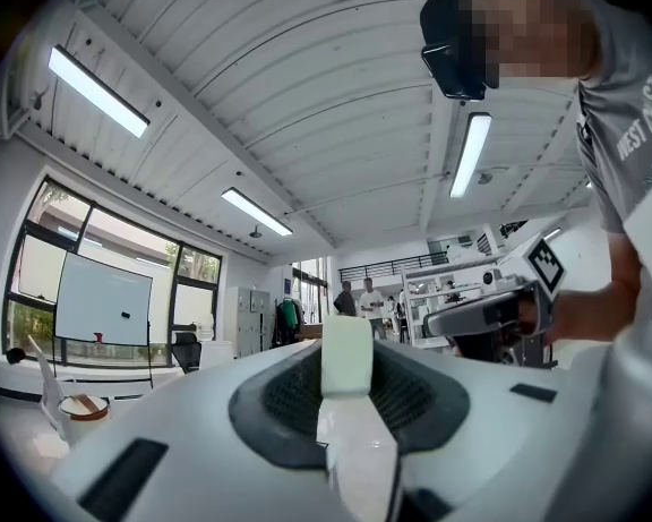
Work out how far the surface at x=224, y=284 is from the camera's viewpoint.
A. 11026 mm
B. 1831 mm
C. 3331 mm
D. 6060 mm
C.
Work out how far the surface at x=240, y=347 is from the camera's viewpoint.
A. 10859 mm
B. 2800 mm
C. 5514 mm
B.
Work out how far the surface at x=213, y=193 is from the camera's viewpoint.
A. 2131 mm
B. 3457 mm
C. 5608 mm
A.
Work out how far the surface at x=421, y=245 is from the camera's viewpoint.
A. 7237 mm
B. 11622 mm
A.
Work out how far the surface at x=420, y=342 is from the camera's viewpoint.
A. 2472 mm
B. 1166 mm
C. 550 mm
A.
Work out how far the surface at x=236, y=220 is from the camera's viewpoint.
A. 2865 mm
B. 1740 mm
A.
